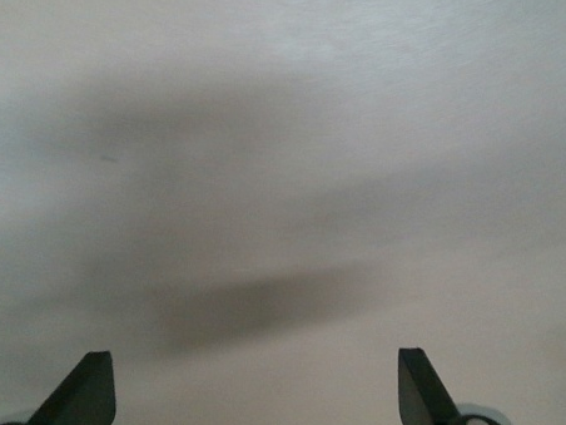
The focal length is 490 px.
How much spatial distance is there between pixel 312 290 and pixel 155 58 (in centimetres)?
12.7

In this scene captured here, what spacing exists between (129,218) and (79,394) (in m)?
0.10

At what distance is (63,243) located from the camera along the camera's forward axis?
0.23 meters

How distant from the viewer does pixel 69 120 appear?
0.685 ft

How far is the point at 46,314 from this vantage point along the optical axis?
23.4 centimetres

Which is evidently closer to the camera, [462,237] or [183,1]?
[183,1]

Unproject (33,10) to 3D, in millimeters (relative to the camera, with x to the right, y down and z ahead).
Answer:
(-104, -84, 195)

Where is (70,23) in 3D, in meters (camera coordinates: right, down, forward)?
(-0.089, -0.079, 0.197)

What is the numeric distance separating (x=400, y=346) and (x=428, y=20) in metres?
0.15

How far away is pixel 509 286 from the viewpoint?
23.8cm

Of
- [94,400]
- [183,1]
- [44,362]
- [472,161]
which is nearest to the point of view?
[94,400]

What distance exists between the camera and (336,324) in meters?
0.24

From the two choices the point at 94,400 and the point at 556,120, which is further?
the point at 556,120

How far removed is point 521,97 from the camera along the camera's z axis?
21.2 cm

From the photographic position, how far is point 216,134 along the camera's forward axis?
0.21m

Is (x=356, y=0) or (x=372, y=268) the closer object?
(x=356, y=0)

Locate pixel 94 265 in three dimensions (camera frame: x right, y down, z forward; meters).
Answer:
(-0.088, 0.024, 0.228)

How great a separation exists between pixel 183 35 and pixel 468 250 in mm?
163

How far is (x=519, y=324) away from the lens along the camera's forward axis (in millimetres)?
244

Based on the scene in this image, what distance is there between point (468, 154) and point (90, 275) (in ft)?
0.60

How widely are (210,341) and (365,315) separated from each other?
7.6 cm

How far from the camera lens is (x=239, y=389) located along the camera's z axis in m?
0.25

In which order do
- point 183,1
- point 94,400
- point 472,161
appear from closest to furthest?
point 94,400, point 183,1, point 472,161
